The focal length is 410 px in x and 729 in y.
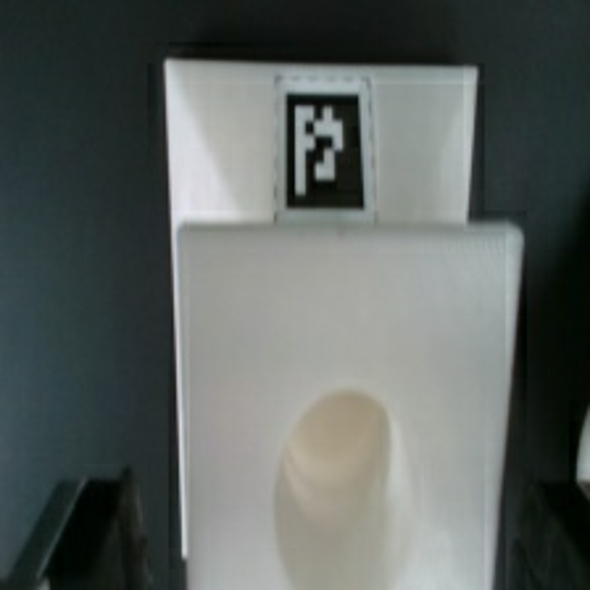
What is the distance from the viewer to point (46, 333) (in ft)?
0.444

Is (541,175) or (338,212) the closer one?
(338,212)

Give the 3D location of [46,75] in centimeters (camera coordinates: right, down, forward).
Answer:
(-7.5, -3.6, 12.4)

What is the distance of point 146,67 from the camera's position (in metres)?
0.124

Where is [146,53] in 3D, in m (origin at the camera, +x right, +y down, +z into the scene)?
(-0.045, -0.039, 0.124)

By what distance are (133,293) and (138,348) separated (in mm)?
11

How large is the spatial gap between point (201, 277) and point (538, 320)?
12.3cm

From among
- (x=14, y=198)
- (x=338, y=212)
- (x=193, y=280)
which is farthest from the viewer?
(x=14, y=198)

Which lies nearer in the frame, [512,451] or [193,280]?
[193,280]

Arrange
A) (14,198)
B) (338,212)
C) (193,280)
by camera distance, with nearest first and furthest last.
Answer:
(193,280) → (338,212) → (14,198)

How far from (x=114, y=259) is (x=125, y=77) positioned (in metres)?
0.032

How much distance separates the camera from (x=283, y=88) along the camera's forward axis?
10.7 cm

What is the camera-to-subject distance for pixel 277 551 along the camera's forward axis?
2.82 inches

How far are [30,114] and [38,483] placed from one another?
70 millimetres

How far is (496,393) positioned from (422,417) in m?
0.012

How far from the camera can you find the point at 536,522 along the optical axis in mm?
76

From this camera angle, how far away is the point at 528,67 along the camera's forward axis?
0.129 metres

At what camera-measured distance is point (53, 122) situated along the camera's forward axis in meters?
0.126

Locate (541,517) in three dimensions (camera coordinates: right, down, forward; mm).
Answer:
(43, 23, 75)

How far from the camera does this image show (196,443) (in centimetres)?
6.8

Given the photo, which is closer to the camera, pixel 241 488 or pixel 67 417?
pixel 241 488

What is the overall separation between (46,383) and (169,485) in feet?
0.146

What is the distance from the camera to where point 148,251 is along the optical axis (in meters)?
0.133
